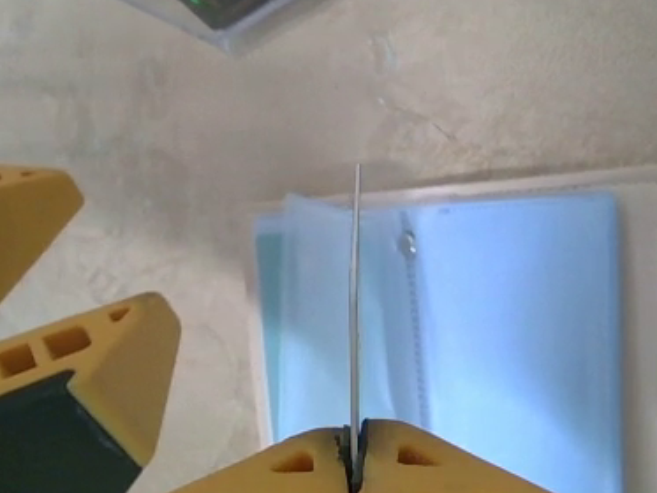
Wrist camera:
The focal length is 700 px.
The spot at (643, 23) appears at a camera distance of 6 inches.
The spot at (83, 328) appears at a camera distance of 7 inches.
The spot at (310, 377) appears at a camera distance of 9 inches.
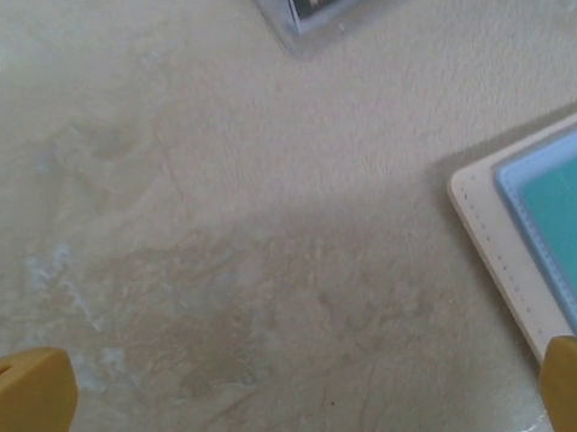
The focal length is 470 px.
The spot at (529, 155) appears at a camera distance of 5 inches.
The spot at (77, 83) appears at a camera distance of 6 inches.
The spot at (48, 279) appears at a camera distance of 5 inches.
